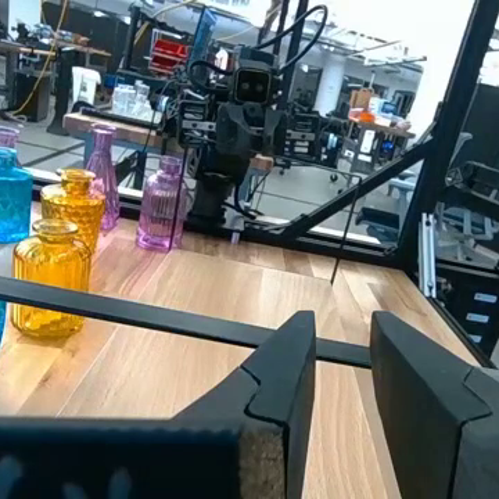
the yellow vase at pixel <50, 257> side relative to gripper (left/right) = left
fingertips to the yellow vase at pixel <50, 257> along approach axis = 0.25 meters
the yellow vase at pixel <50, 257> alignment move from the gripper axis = 0.23 meters to the left, 0.08 meters down
